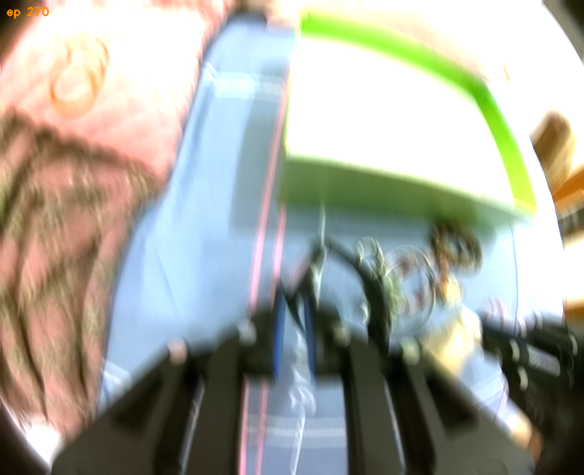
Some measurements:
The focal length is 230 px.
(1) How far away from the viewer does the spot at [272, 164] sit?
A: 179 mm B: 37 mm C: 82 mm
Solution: A
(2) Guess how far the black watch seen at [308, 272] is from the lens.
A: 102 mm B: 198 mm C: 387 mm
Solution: A
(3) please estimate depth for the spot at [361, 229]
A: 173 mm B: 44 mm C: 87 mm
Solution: A
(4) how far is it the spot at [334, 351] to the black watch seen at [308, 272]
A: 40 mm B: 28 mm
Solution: A
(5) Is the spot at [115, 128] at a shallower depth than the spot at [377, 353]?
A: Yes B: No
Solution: B
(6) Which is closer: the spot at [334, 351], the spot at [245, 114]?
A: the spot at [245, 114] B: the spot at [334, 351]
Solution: B
